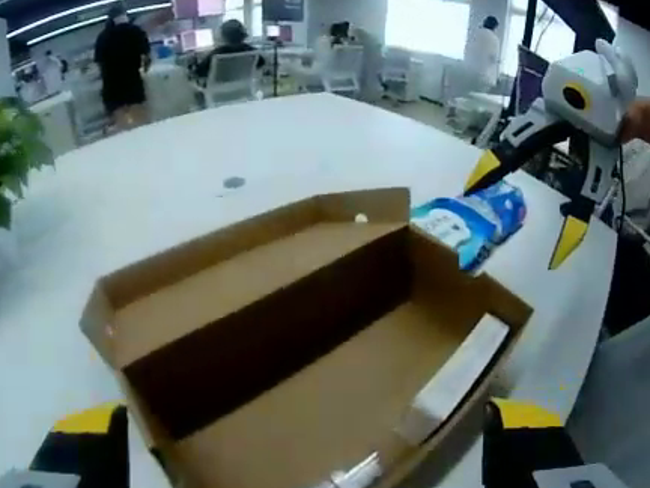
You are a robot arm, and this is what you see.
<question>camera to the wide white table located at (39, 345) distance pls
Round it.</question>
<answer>24 centimetres</answer>
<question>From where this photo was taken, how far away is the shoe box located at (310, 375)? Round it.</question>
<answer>27 centimetres</answer>
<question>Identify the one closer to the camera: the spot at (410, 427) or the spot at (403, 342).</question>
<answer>the spot at (410, 427)</answer>
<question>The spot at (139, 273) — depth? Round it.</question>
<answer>30 centimetres</answer>
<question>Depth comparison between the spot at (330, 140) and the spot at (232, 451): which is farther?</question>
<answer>the spot at (330, 140)</answer>
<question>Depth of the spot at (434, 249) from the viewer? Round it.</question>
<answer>30 centimetres</answer>
